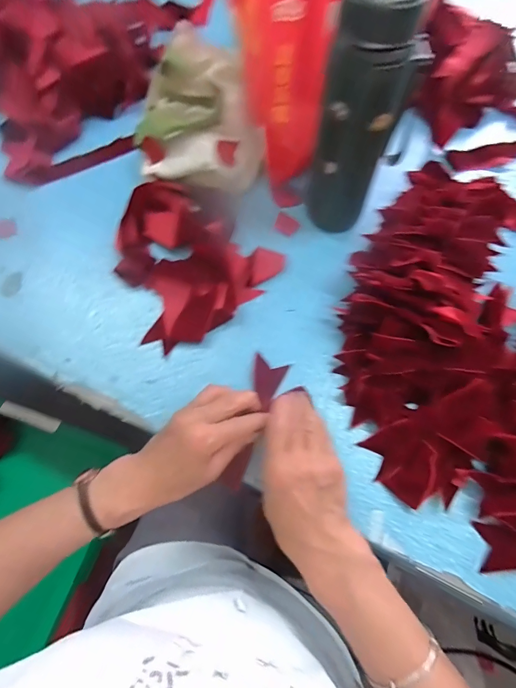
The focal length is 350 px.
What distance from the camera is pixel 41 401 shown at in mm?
602

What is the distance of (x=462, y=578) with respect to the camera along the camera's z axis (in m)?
0.310

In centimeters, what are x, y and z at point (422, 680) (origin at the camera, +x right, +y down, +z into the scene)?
(11.5, 23.6, 24.8)

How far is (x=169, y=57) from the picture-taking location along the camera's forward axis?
0.517 m

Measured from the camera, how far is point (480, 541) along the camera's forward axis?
32.2cm

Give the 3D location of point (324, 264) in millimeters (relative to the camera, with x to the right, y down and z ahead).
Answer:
(87, -103, 461)

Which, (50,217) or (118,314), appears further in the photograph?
(50,217)

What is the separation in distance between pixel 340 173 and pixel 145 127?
280 mm

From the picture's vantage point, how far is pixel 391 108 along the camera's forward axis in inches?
13.95

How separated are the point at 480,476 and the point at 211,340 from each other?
30.4 cm

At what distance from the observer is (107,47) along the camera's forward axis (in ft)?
1.968

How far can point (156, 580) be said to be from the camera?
381 millimetres

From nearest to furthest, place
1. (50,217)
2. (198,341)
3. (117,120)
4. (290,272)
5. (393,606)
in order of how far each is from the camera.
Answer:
(393,606) < (198,341) < (290,272) < (50,217) < (117,120)

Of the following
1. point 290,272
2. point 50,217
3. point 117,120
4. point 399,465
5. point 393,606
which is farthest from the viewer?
point 117,120

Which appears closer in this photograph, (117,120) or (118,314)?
(118,314)

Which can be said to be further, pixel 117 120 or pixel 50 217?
pixel 117 120

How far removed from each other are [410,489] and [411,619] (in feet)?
0.332

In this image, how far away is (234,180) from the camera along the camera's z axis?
505 mm

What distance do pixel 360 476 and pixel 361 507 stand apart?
0.028 m

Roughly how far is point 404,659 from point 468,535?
0.127 metres

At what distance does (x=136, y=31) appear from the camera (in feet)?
2.287

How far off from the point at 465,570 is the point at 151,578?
0.314m

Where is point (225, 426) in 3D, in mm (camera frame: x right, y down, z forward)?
(-30, 76, 321)
